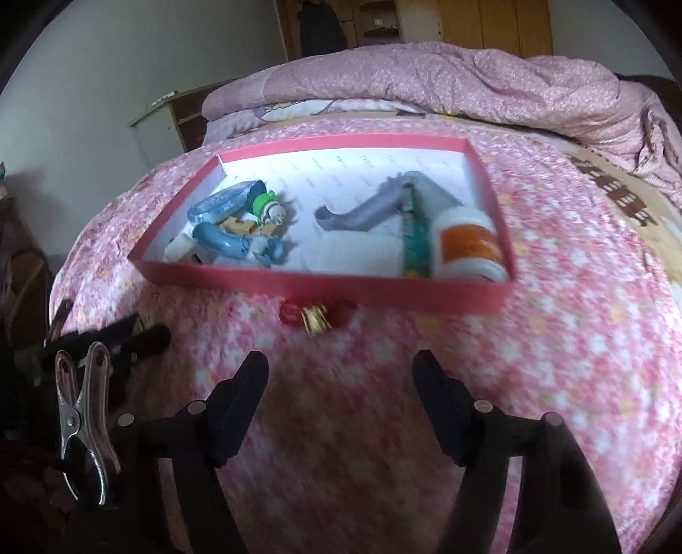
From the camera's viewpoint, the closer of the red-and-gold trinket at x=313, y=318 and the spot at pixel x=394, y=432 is the spot at pixel x=394, y=432.
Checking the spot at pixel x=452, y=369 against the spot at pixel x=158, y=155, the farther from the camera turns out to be the spot at pixel x=158, y=155.
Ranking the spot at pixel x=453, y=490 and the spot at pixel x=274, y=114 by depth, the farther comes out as the spot at pixel x=274, y=114.
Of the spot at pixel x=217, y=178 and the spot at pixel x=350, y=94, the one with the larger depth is the spot at pixel x=350, y=94.
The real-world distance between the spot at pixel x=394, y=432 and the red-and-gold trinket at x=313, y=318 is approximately 2.8 inches.
